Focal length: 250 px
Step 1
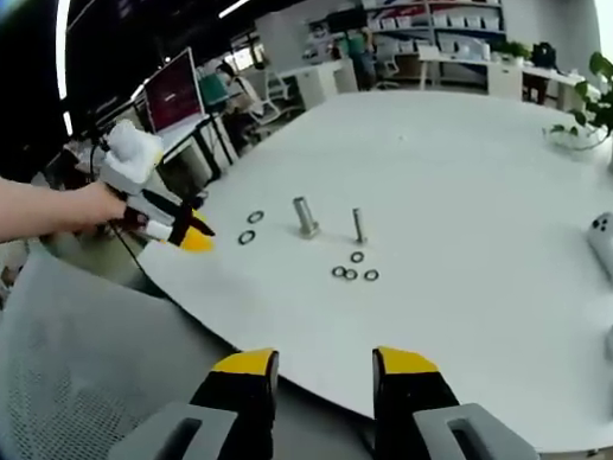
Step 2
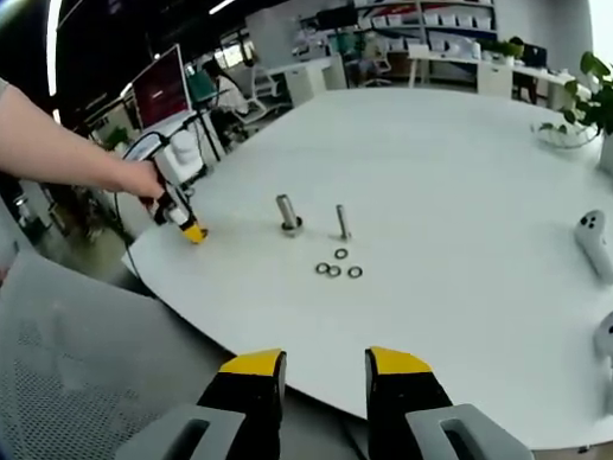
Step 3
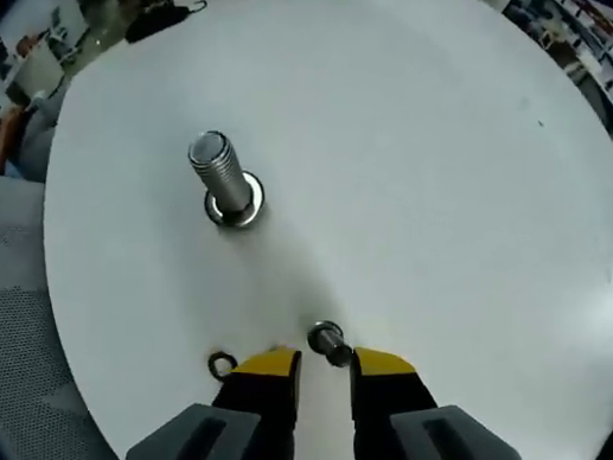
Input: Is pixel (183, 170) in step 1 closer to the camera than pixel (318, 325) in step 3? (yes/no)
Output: no
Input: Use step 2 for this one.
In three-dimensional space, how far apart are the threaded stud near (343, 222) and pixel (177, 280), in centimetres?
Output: 30.3 cm
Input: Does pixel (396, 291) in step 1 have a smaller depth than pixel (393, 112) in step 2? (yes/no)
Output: yes
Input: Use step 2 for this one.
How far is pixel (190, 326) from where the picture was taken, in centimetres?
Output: 33.1 cm
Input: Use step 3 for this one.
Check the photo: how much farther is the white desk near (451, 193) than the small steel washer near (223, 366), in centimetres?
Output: 3.8 cm
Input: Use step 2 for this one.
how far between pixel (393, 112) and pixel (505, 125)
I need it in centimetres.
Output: 37.4 cm
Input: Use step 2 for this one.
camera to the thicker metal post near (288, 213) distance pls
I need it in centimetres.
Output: 37.8 cm
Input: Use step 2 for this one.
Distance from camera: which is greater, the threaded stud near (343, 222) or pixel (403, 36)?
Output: pixel (403, 36)
